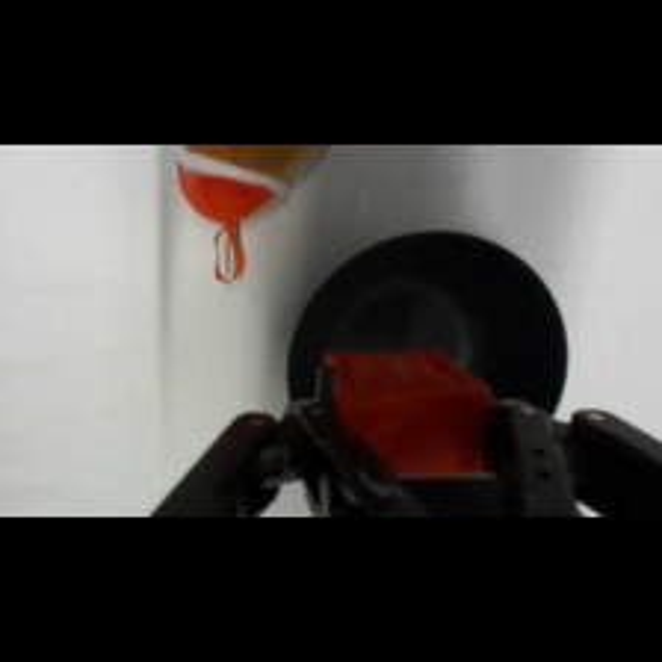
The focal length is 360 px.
How far does the spot at pixel x=36, y=382 lie from the point of view of this shot? Answer in a sentence.
Along the camera's viewing axis, the spot at pixel x=36, y=382 is 10.7 inches out.

closest to cam between the spot at pixel x=568, y=288 and the spot at pixel x=314, y=332? Answer in a sentence.
Measured from the camera, the closer of the spot at pixel x=568, y=288 and the spot at pixel x=314, y=332 is the spot at pixel x=314, y=332.

Compute the depth of the spot at pixel x=589, y=291 in camera coordinates. Answer in a sentence.
The camera sees the spot at pixel x=589, y=291 at a depth of 11.0 inches.

Need depth of the spot at pixel x=613, y=217 from the camera. Answer in a sentence.
The z-distance from the camera to the spot at pixel x=613, y=217 is 10.5 inches.

